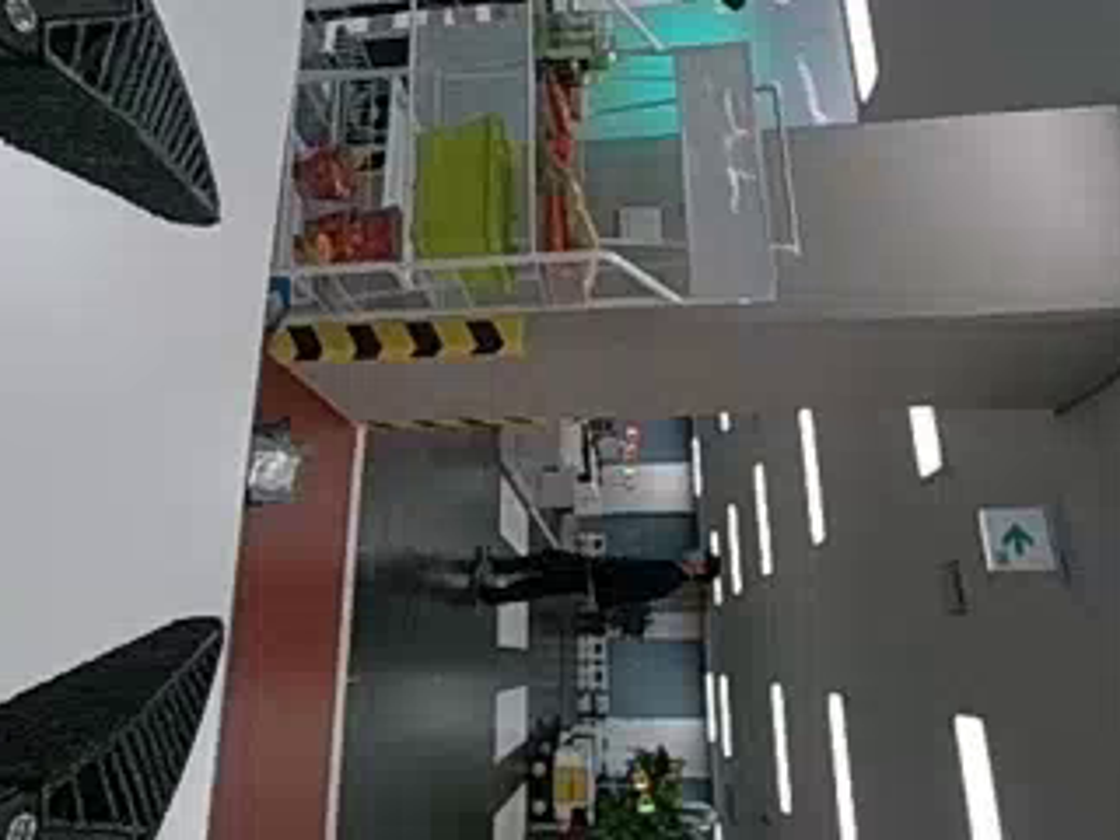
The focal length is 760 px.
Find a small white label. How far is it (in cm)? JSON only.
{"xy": [1016, 533], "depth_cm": 282.2}
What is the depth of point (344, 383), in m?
2.72
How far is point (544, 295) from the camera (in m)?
1.82
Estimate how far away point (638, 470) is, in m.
11.76
